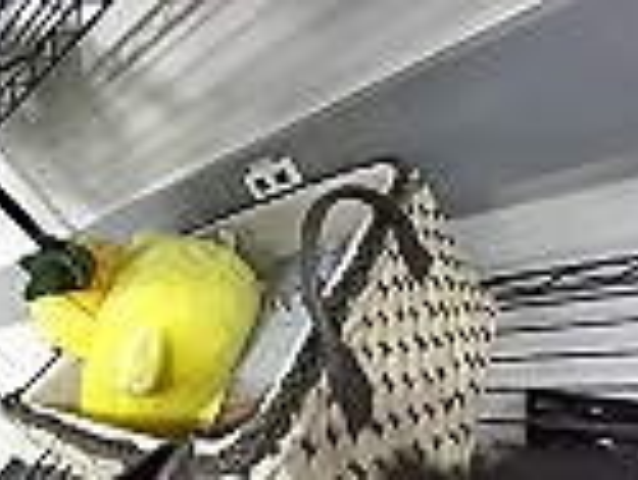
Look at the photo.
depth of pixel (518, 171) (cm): 39.6
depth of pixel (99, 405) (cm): 37.3
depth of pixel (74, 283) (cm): 39.7
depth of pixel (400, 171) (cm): 37.9
